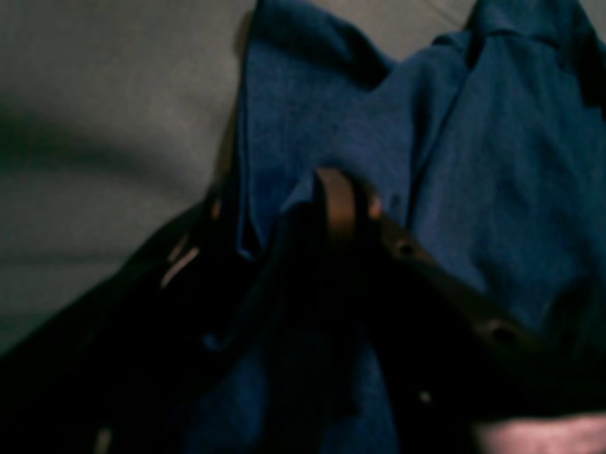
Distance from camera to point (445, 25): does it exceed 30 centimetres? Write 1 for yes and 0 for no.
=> 0
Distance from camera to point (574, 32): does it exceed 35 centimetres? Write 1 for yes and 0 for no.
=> 0
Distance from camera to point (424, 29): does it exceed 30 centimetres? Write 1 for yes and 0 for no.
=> 0
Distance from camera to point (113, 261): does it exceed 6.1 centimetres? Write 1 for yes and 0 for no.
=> 1
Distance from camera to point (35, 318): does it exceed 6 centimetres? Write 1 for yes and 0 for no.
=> 1
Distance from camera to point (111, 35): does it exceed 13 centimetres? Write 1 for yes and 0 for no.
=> 0
